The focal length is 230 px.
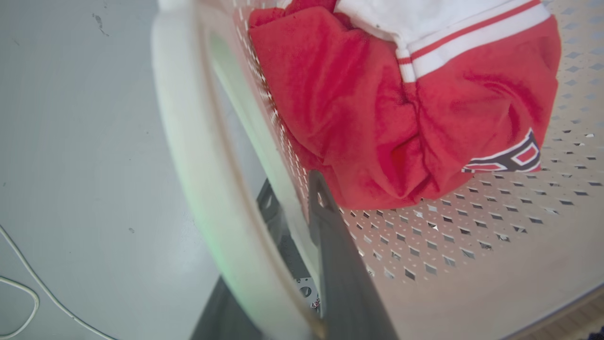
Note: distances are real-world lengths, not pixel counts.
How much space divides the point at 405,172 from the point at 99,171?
39.1 centimetres

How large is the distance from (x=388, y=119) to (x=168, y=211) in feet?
1.064

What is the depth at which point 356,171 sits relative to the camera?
156mm

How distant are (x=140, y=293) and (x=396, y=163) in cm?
43.8

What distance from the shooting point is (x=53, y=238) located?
35.3 centimetres

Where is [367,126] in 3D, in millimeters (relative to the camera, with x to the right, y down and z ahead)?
(41, -22, 144)

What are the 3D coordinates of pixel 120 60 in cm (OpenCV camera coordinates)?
(-24.3, -13.8, 30.1)

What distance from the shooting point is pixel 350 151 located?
15.3cm

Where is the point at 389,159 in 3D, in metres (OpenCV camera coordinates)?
(0.060, -0.002, 0.156)

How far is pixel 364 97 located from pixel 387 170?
0.050m

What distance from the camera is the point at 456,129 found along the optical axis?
0.138m

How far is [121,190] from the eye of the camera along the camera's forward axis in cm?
31.9

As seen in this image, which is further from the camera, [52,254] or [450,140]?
[52,254]

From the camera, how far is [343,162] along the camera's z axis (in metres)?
0.158

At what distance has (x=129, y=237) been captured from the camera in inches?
13.10

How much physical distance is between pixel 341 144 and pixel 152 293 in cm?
40.3

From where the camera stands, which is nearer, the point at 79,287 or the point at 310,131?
the point at 310,131

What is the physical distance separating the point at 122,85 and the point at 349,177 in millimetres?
334

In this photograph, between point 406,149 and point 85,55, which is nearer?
point 406,149

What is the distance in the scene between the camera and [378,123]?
0.473 ft

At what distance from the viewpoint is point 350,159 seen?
0.155 meters
